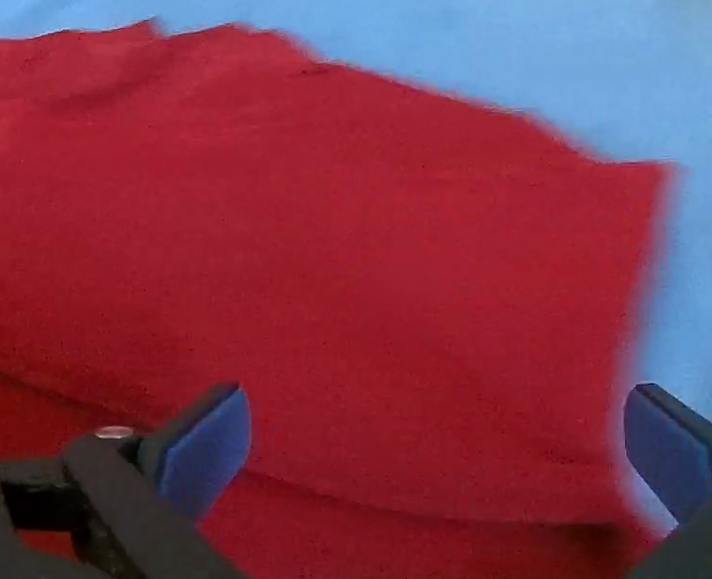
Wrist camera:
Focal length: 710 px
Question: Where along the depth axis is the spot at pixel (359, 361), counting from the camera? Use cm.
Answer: 21.2

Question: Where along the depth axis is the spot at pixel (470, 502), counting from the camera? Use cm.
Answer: 17.7

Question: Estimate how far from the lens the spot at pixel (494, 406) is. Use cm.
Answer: 20.1

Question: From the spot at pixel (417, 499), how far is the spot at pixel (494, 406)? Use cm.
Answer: 3.9

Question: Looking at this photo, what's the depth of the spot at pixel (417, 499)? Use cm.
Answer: 17.8

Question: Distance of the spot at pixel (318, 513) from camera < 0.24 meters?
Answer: Yes

